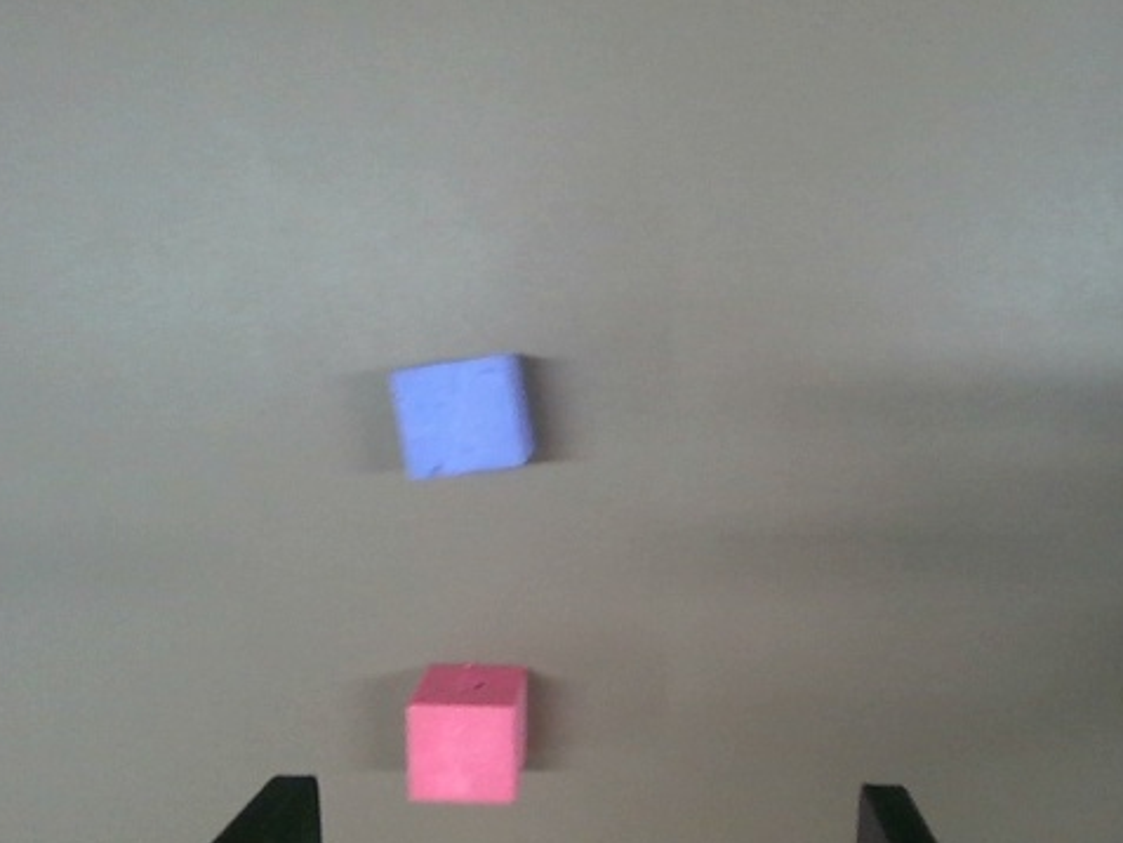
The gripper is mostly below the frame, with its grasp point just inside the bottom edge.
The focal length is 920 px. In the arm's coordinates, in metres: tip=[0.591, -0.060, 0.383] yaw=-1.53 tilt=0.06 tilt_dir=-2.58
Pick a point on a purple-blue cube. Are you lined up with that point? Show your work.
Purple-blue cube: pixel (457, 417)
Going straight down, the gripper lands at: (610, 501)
Offset right in the image ≈ -0.078 m
Offset up in the image ≈ 0.055 m
Image right, in the arm's axes = (cos(yaw), sin(yaw)) = (cos(-1.53), sin(-1.53)) = (0.041, -0.999)
Image up, in the arm's axes = (-sin(yaw), cos(yaw)) = (0.999, 0.041)
Move = offset right * image right + offset up * image up = -0.078 * (0.041, -0.999) + 0.055 * (0.999, 0.041) = (0.052, 0.080) m
Goal = tip + move = (0.591, -0.060) + (0.052, 0.080) = (0.643, 0.020) m
Length of the move = sqrt(0.052^2 + 0.080^2) = 0.095 m
Lined up (within 0.02 m)? 0.095 >= 0.02, so no
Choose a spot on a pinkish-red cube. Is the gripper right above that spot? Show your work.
Pinkish-red cube: pixel (462, 735)
Going straight down, the gripper lands at: (610, 501)
Offset right in the image ≈ -0.086 m
Offset up in the image ≈ -0.124 m
Image right, in the arm's axes = (cos(yaw), sin(yaw)) = (cos(-1.53), sin(-1.53)) = (0.041, -0.999)
Image up, in the arm's axes = (-sin(yaw), cos(yaw)) = (0.999, 0.041)
Move = offset right * image right + offset up * image up = -0.086 * (0.041, -0.999) + (-0.124) * (0.999, 0.041) = (-0.127, 0.081) m
Goal = tip + move = (0.591, -0.060) + (-0.127, 0.081) = (0.464, 0.021) m
Length of the move = sqrt((-0.127)^2 + 0.081^2) = 0.151 m
Lined up (within 0.02 m)? 0.151 >= 0.02, so no
